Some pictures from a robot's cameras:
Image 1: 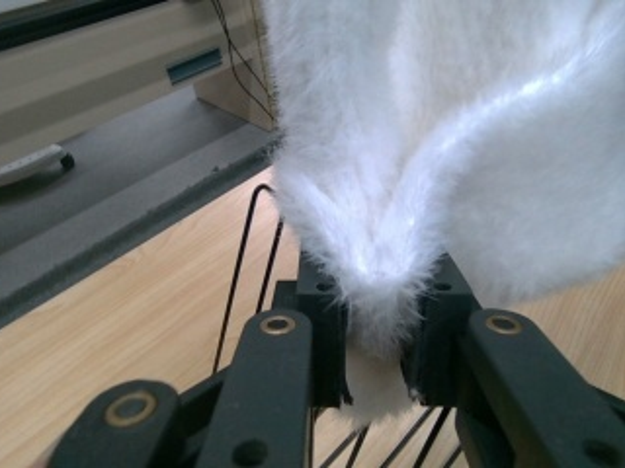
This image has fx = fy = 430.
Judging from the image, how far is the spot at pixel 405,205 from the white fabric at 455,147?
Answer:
0.7 in.
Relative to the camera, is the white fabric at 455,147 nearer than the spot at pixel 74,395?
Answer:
Yes.
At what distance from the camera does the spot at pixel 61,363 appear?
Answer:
15.3 in.
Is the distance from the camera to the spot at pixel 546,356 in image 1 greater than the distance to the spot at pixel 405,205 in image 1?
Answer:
No.
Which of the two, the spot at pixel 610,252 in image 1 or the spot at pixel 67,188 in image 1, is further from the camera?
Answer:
The spot at pixel 67,188 in image 1.
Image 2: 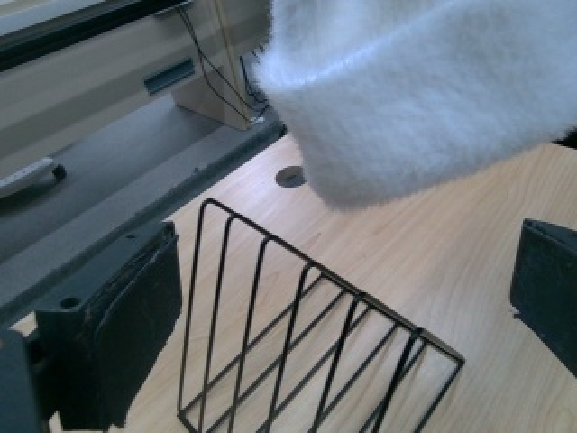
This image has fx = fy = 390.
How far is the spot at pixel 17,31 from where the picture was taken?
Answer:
40.8 in.
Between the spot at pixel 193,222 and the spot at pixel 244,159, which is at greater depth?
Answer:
The spot at pixel 244,159.
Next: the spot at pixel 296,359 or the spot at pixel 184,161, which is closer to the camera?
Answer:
The spot at pixel 296,359.
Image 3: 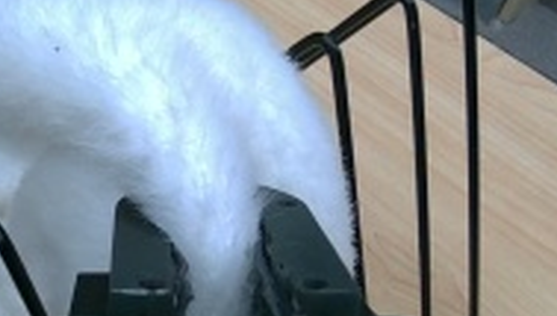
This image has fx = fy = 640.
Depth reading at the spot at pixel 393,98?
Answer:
16.7 in.
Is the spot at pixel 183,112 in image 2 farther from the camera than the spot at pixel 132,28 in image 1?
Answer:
Yes.
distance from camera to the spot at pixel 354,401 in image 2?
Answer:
12.6 in.
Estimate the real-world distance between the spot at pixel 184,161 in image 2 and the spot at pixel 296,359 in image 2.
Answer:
57.6 in.
